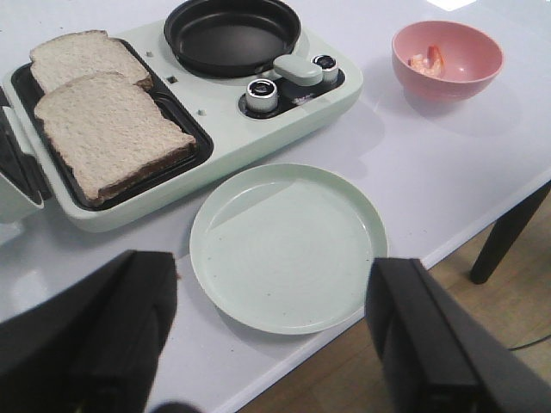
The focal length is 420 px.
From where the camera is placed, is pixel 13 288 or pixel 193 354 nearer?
pixel 193 354

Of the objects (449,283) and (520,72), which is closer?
(520,72)

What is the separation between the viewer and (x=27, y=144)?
402 millimetres

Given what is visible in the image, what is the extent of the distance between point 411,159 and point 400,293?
418 mm

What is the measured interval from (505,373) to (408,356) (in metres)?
0.017

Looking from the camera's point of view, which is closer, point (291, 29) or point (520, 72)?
point (291, 29)

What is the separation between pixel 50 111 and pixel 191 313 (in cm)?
23.3

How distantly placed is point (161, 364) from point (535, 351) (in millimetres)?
1161

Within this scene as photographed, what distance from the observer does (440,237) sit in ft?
1.384

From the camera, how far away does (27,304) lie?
37.5 cm

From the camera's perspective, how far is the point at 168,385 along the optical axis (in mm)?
333

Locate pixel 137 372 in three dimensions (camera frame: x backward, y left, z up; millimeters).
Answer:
(-79, 26, -35)

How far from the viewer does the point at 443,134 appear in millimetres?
513

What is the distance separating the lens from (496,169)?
480mm

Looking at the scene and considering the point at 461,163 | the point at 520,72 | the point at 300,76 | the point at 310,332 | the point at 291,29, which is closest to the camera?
the point at 310,332

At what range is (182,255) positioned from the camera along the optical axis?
1.327ft

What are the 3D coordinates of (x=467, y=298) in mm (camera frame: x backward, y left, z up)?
(-1231, -552, -321)

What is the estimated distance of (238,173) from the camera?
0.460m

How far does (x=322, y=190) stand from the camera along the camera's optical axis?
0.447m

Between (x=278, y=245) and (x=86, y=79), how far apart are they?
25.5 cm

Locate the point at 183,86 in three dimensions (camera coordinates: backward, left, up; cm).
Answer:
(-47.1, 10.3, 11.2)

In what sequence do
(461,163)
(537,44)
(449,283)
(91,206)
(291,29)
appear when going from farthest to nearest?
(449,283), (537,44), (291,29), (461,163), (91,206)

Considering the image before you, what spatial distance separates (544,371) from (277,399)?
0.705m
